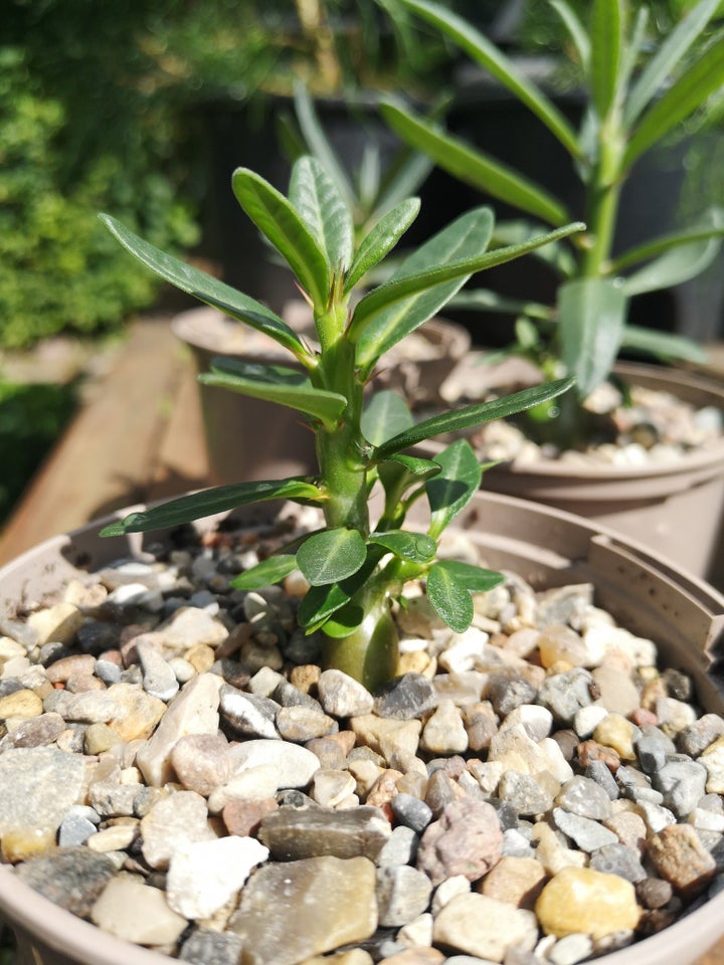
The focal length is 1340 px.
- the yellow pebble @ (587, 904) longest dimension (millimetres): 17
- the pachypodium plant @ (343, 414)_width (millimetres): 90
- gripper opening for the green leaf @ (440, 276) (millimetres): 11
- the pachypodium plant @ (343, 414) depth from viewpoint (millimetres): 243
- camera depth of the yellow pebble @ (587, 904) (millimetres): 218
